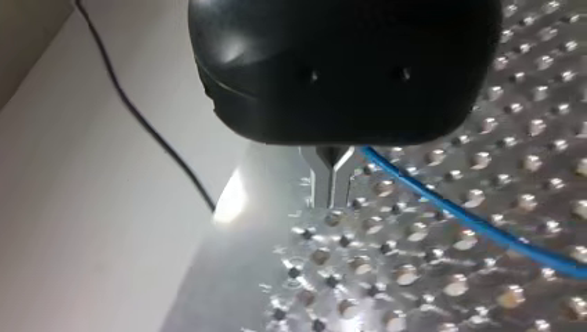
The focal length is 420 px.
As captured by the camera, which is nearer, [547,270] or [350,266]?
[547,270]

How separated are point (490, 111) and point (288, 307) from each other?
0.445ft

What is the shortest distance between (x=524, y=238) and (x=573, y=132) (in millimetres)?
56

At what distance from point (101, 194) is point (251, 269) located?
0.736 metres

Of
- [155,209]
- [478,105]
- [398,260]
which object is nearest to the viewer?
[398,260]

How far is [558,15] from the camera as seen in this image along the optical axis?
0.723 feet

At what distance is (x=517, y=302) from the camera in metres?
0.159

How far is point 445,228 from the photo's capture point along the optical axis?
185mm

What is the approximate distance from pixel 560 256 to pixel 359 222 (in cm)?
8.2

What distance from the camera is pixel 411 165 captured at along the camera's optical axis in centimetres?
20.8

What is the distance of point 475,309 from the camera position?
6.43 inches

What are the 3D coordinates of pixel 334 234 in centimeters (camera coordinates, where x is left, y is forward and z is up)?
(-1.7, 20.4, -2.7)

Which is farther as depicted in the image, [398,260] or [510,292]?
[398,260]

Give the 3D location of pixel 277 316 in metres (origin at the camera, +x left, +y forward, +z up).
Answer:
(0.009, 0.192, -0.062)

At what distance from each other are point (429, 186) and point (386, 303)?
2.33 inches

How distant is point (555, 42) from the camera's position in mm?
212

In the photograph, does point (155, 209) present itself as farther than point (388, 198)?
Yes

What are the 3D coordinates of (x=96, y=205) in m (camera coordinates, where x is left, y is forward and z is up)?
(0.400, 0.836, -0.052)

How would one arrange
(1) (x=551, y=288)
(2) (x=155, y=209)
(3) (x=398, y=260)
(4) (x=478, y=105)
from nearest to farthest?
1. (1) (x=551, y=288)
2. (3) (x=398, y=260)
3. (4) (x=478, y=105)
4. (2) (x=155, y=209)

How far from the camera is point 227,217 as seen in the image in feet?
0.768

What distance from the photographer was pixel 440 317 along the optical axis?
166 millimetres

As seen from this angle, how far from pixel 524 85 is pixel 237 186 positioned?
15.9 cm

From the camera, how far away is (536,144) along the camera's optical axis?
0.620ft
